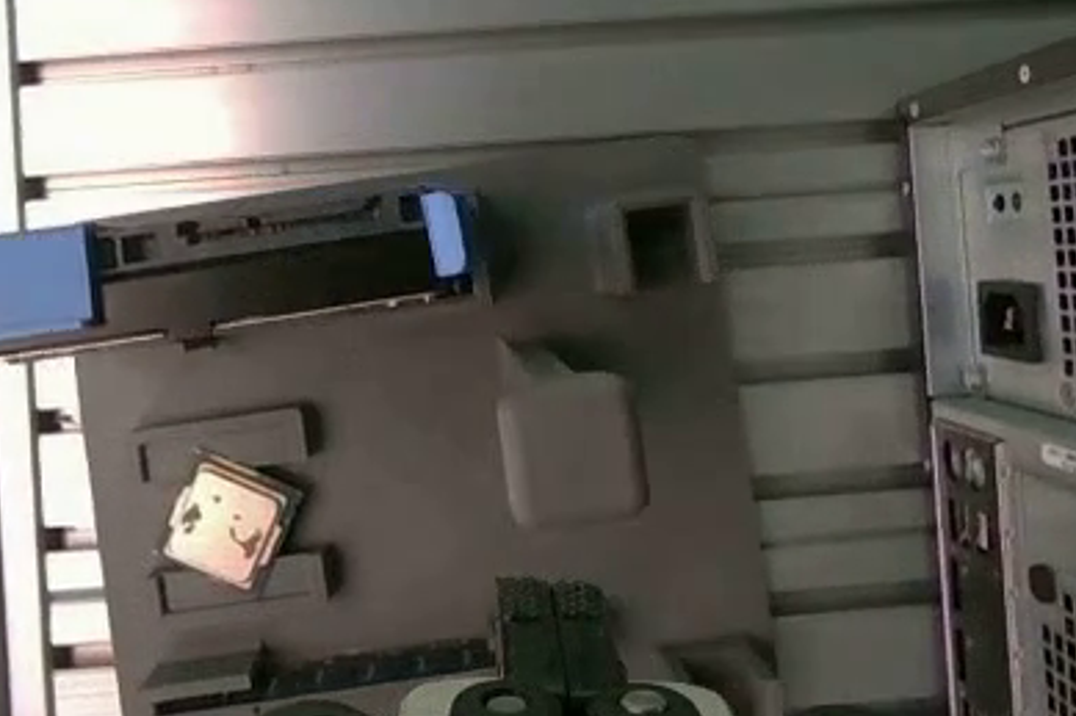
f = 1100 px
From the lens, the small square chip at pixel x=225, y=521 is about 35.0 centimeters away.
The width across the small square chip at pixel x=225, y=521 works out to 3.5 centimeters.
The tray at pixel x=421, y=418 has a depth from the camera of 36.4 centimeters.
